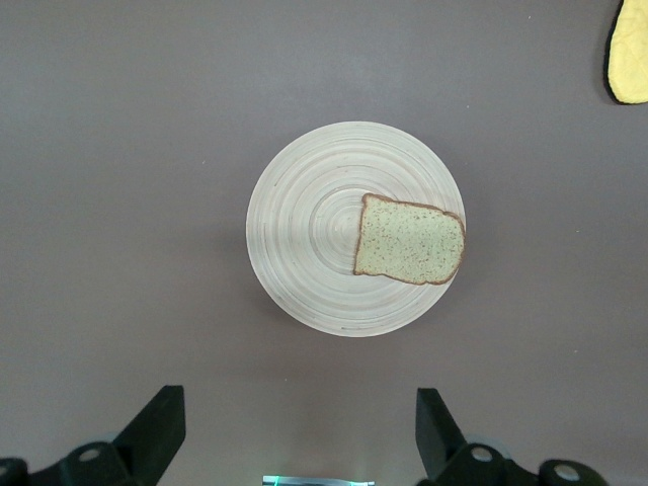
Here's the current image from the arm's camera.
Would moving the gripper 580 mm in its pointing direction leave it still before the plate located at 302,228?
Nope.
Sideways adjustment for the bread located at 410,242?
Right by 122 mm.
In the wrist view, how should the gripper be shifted to sit in line with the plate?
Left by 26 mm and up by 54 mm.
remaining gripper advance to the bread located at 410,242?
372 mm.
In the picture from the camera on the wrist, what's the up/down difference between the bread located at 410,242 and the gripper's direction line?
Up by 36 mm.
